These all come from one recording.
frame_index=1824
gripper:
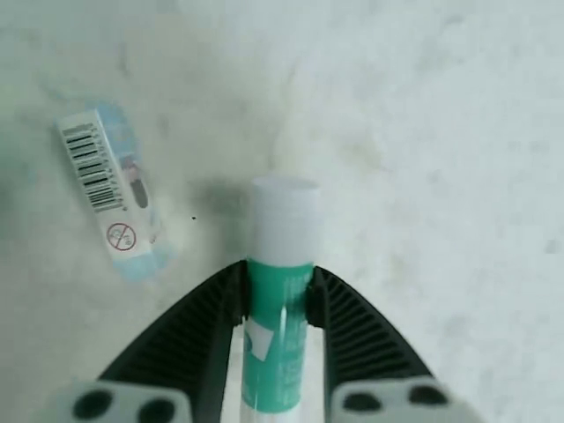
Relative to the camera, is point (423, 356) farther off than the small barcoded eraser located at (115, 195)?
yes
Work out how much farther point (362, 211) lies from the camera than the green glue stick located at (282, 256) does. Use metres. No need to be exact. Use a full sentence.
From the camera, point (362, 211) is more distant than the green glue stick located at (282, 256) by 0.03 m.
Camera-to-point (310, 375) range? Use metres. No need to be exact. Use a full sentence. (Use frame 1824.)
Along the camera's viewing axis, point (310, 375) is 0.16 m out.
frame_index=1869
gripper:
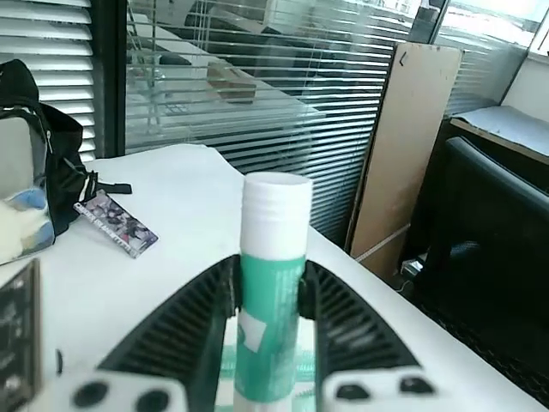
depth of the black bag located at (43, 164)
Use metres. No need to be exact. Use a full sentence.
Along the camera's viewing axis, the black bag located at (43, 164) is 0.41 m out.
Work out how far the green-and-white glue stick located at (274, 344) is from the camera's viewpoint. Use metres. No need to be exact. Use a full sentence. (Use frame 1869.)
Seen from the camera, the green-and-white glue stick located at (274, 344) lies at a depth of 0.13 m.
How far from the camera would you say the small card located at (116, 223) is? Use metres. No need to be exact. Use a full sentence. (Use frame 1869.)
The scene depth at the small card located at (116, 223) is 0.49 m.
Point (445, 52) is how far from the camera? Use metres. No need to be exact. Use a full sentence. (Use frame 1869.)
Point (445, 52) lies at roughly 1.08 m from the camera.
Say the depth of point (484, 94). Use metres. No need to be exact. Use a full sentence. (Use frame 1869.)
The range from the camera to point (484, 94) is 1.46 m.
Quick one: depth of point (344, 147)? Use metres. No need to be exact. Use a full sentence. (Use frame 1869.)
The distance between the lens and point (344, 147) is 1.11 m.
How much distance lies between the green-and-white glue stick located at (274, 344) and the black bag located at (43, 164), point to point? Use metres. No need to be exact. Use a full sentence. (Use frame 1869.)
From the green-and-white glue stick located at (274, 344) to the black bag located at (43, 164) it is 0.38 m.
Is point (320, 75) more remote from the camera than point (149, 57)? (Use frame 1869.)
yes
